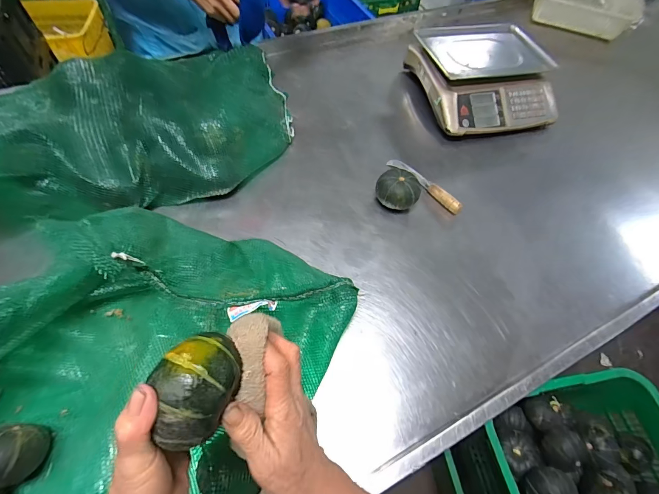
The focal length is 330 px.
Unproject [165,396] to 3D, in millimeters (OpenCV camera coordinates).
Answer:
(-108, 99, 217)

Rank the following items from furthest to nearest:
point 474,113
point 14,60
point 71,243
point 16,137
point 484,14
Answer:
point 14,60 > point 484,14 > point 474,113 > point 16,137 > point 71,243

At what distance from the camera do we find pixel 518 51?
2.892 feet

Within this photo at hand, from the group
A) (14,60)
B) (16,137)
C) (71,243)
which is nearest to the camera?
(71,243)

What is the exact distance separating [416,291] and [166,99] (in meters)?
0.640

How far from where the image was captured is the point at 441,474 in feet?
3.566

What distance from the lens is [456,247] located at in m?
0.683

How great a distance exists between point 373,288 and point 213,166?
1.318ft

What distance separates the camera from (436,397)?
52.9 centimetres

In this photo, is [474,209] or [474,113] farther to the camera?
[474,113]

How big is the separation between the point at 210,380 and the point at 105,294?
16.92 inches

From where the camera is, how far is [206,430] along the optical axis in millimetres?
228

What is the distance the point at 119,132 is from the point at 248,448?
0.671 m

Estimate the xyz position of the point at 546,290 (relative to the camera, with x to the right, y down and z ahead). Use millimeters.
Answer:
(428, 85, 648)

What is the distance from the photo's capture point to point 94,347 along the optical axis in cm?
52.7

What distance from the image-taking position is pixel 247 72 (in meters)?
0.725

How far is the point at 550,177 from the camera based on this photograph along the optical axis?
79.5 centimetres

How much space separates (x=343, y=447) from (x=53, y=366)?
46.4 cm

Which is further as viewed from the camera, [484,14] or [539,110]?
[484,14]

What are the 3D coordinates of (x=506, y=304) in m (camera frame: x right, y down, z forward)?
(0.334, 0.107, 0.617)

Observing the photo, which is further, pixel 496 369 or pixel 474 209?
pixel 474 209

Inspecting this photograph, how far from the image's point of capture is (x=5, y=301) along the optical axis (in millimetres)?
470

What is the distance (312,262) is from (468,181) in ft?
1.390
